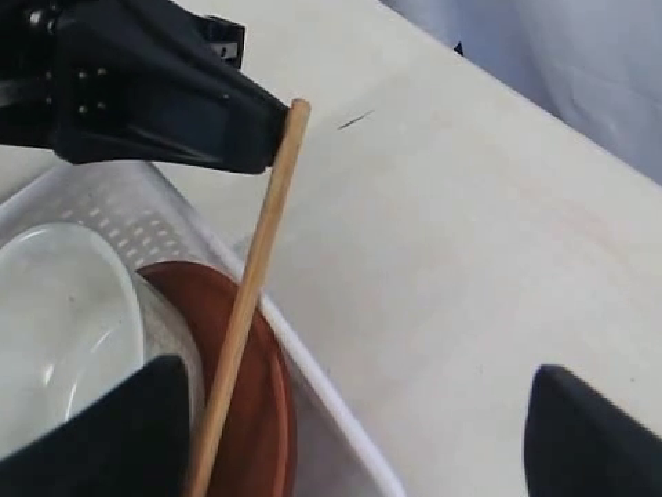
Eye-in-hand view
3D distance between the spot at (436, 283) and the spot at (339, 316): 0.048 meters.
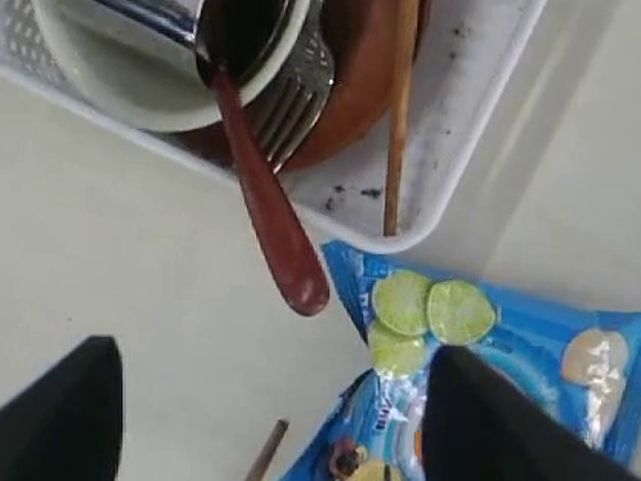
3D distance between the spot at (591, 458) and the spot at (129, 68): 0.259 meters.
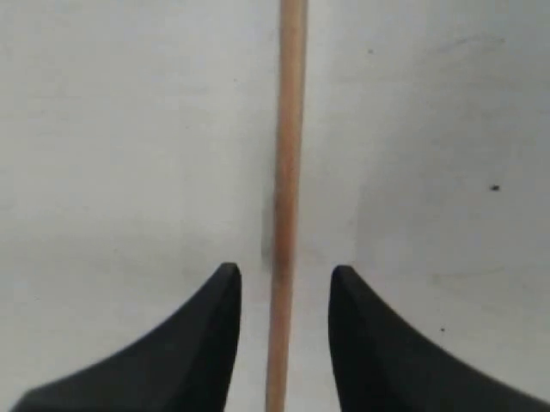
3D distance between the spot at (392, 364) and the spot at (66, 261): 0.144 meters.
